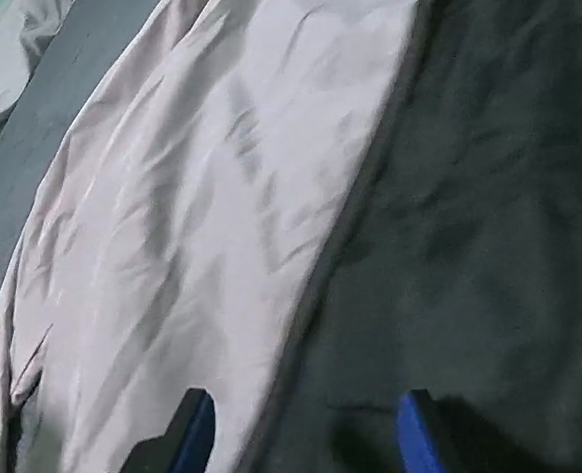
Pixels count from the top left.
Operator: Using depth, how far is the spot at pixel x=461, y=24 from the grey panel at x=189, y=130? Answer in mm.
Robot: Straight line: 150mm.
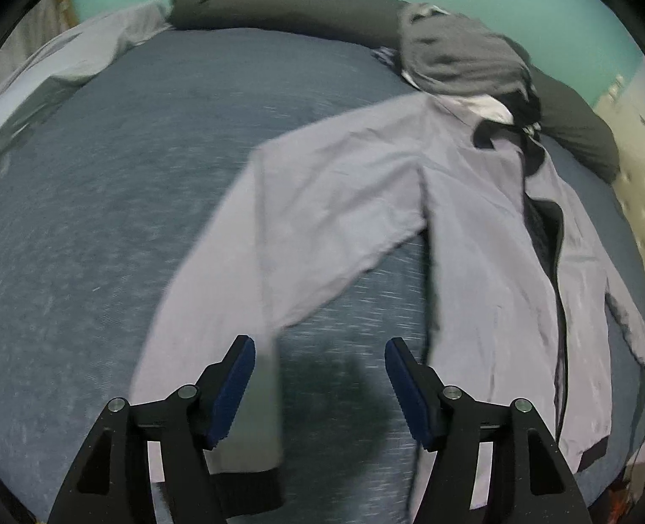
Operator: Using depth, how far is the blue-grey textured bed cover at x=106, y=219 from the spot at pixel x=448, y=172? Answer in mm.
Robot: Straight line: 426mm.
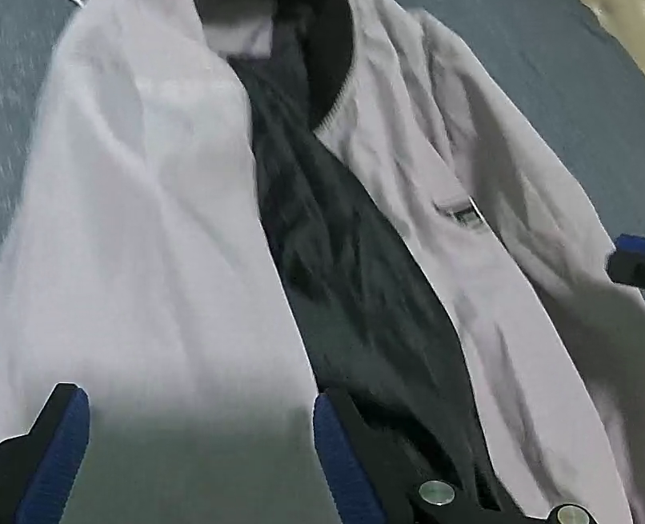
Operator: Using depth, how far is the spot at pixel x=392, y=493 from the spot at pixel x=305, y=106? Answer in mm.
Robot: Straight line: 316mm.
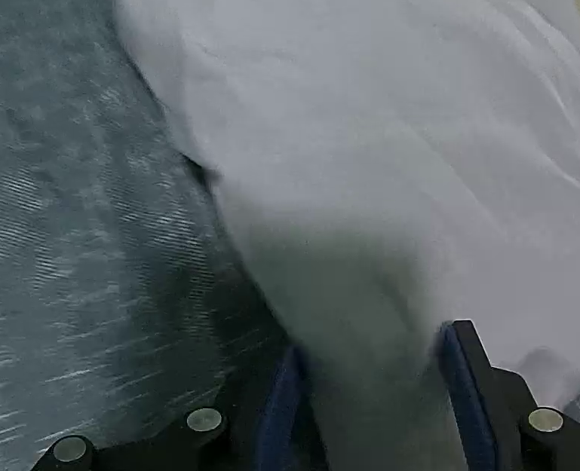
Operator: Using depth, how far is the light grey garment at x=372, y=54 from the spot at pixel x=34, y=448? Answer in mm.
Robot: Straight line: 173mm.
